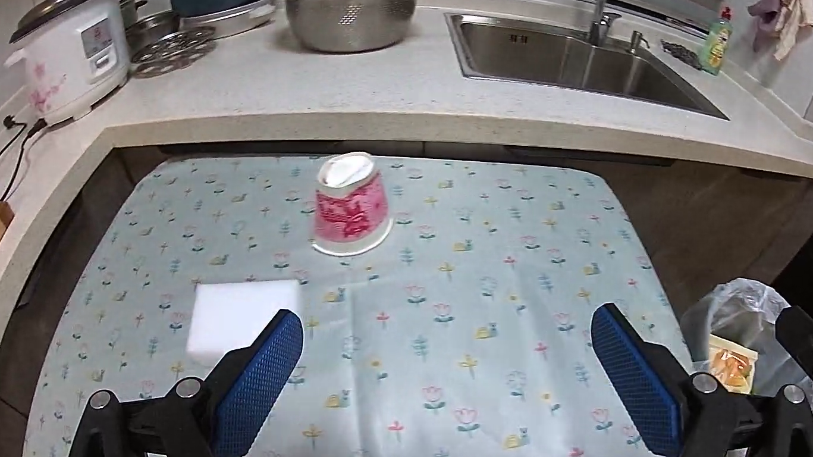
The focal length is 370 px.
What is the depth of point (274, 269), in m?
0.32
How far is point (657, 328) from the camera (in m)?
0.30
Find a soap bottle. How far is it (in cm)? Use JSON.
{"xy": [711, 53], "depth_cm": 80.6}
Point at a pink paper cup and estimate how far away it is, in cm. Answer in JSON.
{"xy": [351, 217], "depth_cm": 31.8}
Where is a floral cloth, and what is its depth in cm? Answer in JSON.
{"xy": [447, 435], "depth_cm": 22.7}
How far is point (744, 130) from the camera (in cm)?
55.8
